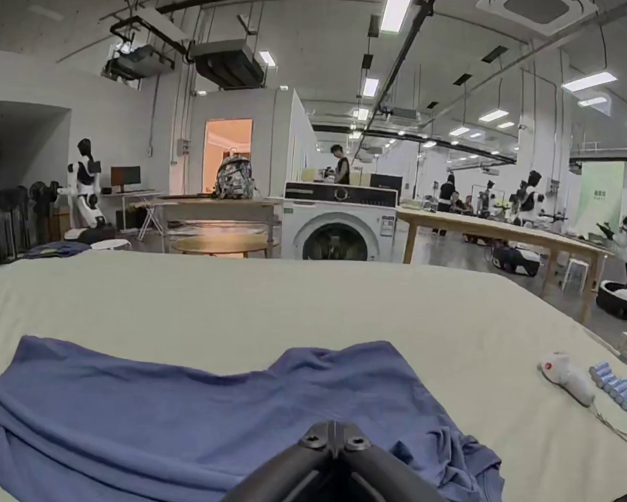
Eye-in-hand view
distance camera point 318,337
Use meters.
0.49m

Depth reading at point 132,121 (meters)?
5.16m

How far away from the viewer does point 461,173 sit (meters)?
7.46m

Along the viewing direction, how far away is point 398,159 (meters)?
7.97m

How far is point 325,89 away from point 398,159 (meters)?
3.15m

